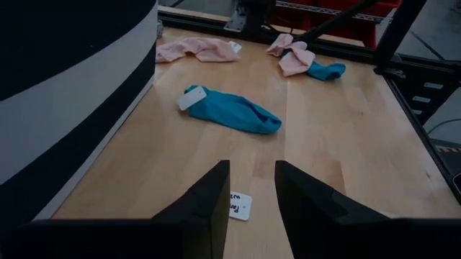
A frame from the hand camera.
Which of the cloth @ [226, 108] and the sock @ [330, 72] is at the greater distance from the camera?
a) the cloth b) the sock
b) the sock

